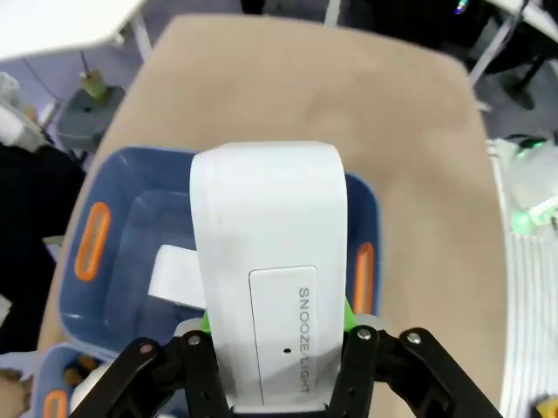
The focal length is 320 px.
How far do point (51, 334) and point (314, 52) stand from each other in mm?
578

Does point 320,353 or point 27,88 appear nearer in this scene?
point 320,353

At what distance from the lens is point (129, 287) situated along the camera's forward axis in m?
0.315

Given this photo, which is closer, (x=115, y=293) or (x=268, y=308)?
(x=268, y=308)

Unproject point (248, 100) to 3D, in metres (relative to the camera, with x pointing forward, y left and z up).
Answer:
(0.443, 0.044, 0.166)

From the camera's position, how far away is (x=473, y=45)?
1917mm

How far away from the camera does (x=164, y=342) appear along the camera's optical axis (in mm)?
294

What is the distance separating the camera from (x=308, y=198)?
8.6 centimetres

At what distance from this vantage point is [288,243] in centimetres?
8.9

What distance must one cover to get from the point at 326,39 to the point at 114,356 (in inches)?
22.59

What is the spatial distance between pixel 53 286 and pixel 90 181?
0.485ft

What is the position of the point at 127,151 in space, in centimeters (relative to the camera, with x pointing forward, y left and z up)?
(29.5, 15.4, 6.4)

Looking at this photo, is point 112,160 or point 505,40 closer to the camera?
point 112,160

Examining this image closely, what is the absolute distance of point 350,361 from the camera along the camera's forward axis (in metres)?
0.091

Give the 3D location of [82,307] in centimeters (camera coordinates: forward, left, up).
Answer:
(25.9, 19.2, -9.2)

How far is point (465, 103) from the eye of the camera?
1.564 ft

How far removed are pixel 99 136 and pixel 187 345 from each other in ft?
3.541

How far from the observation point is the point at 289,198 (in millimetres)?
85

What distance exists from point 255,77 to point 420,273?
1.212 ft

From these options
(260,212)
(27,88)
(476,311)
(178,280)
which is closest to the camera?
(260,212)

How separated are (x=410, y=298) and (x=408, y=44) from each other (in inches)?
19.21

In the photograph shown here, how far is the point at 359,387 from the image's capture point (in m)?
0.080

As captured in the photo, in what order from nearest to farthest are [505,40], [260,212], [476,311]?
1. [260,212]
2. [476,311]
3. [505,40]
